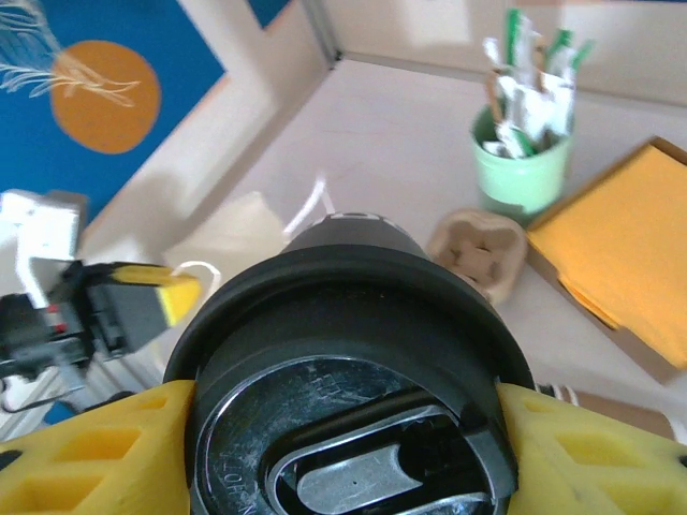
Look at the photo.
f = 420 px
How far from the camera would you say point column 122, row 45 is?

0.617 m

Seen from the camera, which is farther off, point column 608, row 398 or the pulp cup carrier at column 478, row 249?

the pulp cup carrier at column 478, row 249

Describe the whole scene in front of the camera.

Two yellow gripper fingers hold a black lidded object above a pale tabletop. Behind it are a light green cup filled with wrapped sticks or packets, a brown molded pulp piece, and a shallow brown box with something orange-yellow in it. At the left are another device with a yellow tip and a blue picture with an orange circle on the wall.

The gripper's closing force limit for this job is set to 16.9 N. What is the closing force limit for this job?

16.9 N

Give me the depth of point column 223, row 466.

0.084 m

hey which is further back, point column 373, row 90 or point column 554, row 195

point column 373, row 90

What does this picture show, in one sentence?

It shows a gripper with yellow fingers holding a black lidded object over a light-colored table with a green cup and other items on it.

